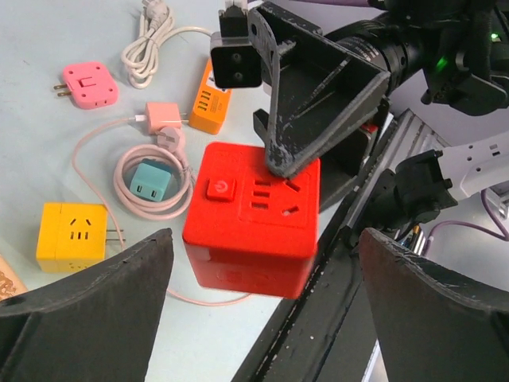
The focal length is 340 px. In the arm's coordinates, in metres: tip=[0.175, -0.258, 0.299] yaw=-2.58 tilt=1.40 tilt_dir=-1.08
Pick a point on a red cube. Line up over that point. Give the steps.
Red cube: pixel (250, 226)
Where the gripper would land: (265, 235)
Offset right in the image ≈ -0.006 m
Offset up in the image ≈ 0.004 m
Image right, in the arm's axes = (cos(yaw), sin(yaw)) = (cos(-2.58), sin(-2.58)) = (-0.846, -0.533)
Image up, in the arm's axes = (-sin(yaw), cos(yaw)) = (0.533, -0.846)
Move = offset right × image right + offset up × image up = -0.006 × (-0.846, -0.533) + 0.004 × (0.533, -0.846) = (0.007, 0.000) m
Goal = tip + move = (0.175, -0.258) + (0.007, 0.000) = (0.182, -0.258) m
Length of the move = √(0.007² + 0.000²) = 0.007 m
Already lined up (within 0.02 m)? 0.007 < 0.02, so yes
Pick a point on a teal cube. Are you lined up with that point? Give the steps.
Teal cube: pixel (150, 182)
Where the gripper would land: (265, 235)
Offset right in the image ≈ -0.047 m
Offset up in the image ≈ 0.157 m
Image right, in the arm's axes = (cos(yaw), sin(yaw)) = (cos(-2.58), sin(-2.58)) = (-0.846, -0.533)
Image up, in the arm's axes = (-sin(yaw), cos(yaw)) = (0.533, -0.846)
Move = offset right × image right + offset up × image up = -0.047 × (-0.846, -0.533) + 0.157 × (0.533, -0.846) = (0.123, -0.108) m
Goal = tip + move = (0.175, -0.258) + (0.123, -0.108) = (0.298, -0.366) m
Length of the move = √(0.123² + (-0.108)²) = 0.164 m
Lined up (within 0.02 m)? 0.164 ≥ 0.02, so no
